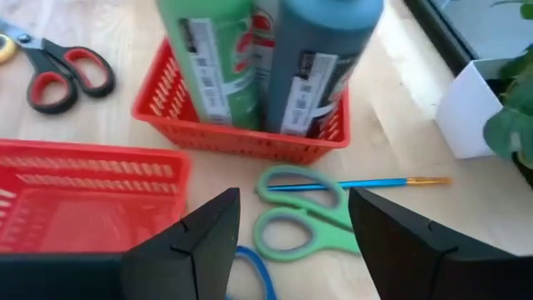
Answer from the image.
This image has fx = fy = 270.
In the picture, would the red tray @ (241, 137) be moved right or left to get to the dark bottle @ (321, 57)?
right
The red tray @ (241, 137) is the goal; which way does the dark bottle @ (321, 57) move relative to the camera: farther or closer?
farther
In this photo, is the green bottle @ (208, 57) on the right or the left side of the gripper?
left
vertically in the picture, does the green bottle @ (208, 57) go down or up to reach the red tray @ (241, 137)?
down
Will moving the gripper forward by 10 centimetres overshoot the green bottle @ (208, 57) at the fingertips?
yes
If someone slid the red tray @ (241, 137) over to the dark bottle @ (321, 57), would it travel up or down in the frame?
up
